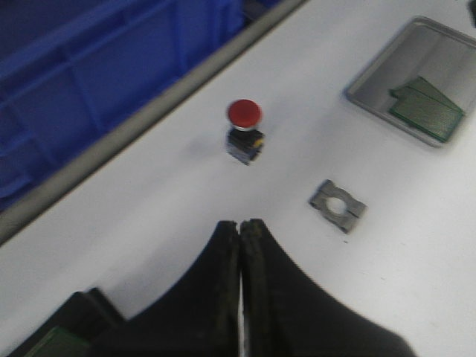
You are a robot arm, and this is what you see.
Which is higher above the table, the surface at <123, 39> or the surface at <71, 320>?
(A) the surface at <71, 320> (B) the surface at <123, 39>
(B)
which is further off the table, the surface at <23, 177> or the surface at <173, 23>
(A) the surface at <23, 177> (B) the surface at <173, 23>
(B)
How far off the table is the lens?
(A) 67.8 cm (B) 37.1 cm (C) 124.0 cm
(B)
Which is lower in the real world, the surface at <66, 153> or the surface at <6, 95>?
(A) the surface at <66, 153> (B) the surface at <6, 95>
(A)
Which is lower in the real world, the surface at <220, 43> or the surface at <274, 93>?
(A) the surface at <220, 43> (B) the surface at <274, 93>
(B)
